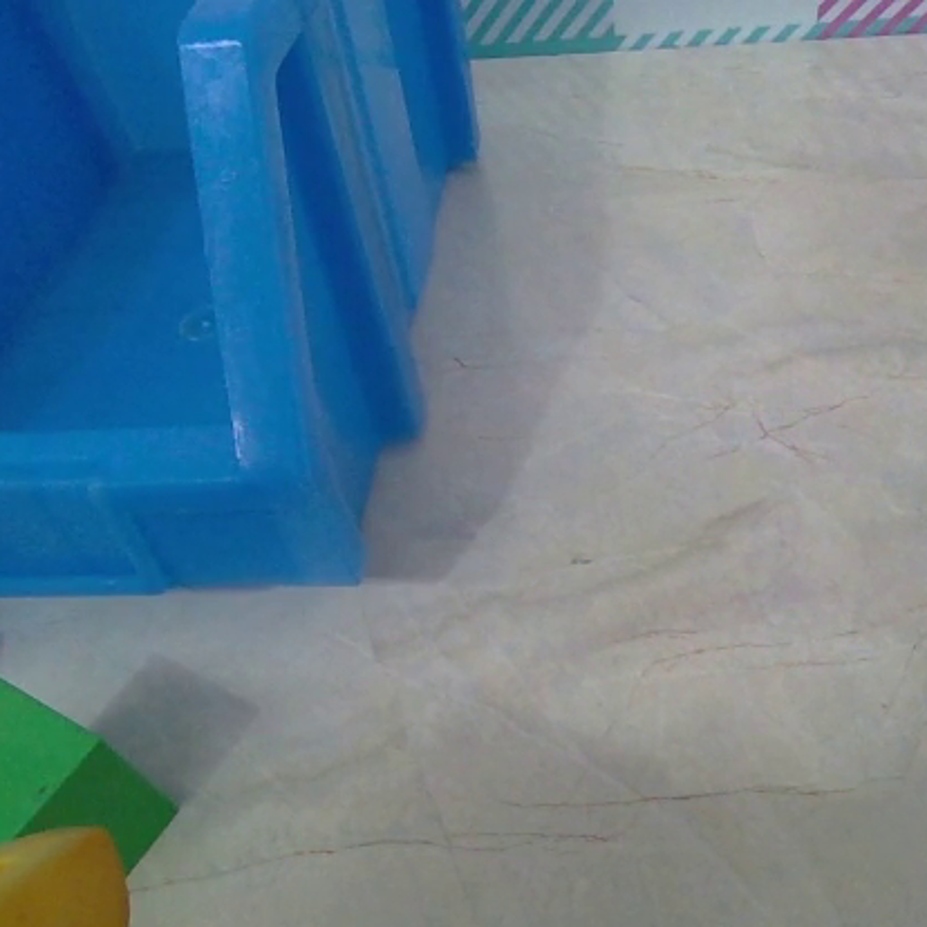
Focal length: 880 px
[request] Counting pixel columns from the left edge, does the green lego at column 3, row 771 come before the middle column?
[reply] yes
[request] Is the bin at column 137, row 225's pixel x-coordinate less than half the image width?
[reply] yes
